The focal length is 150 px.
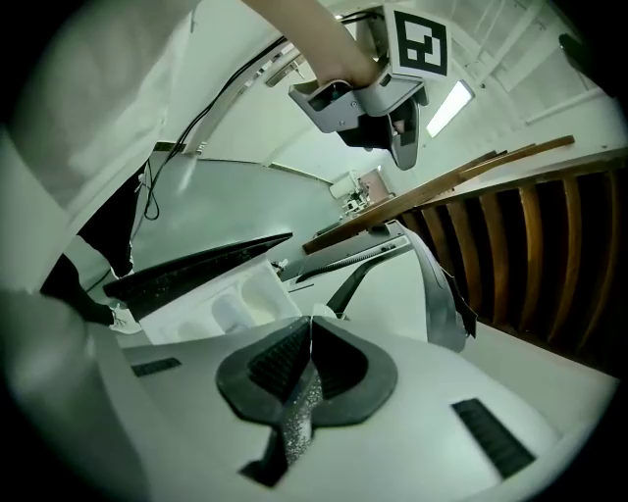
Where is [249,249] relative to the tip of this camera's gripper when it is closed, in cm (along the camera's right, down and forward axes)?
(-6.6, -4.9, 5.6)

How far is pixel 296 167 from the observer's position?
232.4cm

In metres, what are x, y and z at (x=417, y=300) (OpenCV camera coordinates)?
(0.282, 0.148, 0.339)

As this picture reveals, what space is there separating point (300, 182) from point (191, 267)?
2734 millimetres

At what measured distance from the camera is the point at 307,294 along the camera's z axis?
0.598 m

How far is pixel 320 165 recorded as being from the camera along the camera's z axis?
2.664 metres

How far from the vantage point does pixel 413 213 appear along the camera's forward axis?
4.356 feet

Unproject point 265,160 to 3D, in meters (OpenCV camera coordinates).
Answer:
(-0.616, -1.104, 1.710)

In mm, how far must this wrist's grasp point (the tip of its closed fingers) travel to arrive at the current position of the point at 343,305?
404

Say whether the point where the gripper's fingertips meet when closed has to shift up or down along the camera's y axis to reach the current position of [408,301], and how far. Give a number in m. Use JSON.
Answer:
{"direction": "down", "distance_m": 0.102}

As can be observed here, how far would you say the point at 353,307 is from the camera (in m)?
0.444

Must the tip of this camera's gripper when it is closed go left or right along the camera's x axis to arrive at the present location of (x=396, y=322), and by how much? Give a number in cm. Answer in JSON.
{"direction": "right", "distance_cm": 23.7}

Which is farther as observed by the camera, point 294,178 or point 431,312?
point 294,178

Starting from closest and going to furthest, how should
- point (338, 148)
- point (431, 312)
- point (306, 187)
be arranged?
point (431, 312), point (338, 148), point (306, 187)

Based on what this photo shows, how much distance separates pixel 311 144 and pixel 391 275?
2.094 metres

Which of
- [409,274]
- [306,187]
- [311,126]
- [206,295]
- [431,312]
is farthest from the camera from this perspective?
[306,187]

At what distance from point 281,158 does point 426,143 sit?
2.887 metres

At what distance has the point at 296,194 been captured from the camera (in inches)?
89.75

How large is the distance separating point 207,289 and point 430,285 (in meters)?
0.489

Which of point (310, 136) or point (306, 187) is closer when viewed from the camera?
point (310, 136)

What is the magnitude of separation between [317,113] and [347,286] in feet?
1.638

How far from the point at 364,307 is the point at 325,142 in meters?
2.299

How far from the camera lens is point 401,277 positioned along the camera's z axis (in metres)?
0.413

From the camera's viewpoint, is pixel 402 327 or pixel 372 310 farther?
pixel 372 310

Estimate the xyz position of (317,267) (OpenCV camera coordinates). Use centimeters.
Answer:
(2.1, 10.8, 73.4)

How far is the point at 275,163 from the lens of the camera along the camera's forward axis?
188.6 cm

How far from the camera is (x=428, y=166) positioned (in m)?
2.624
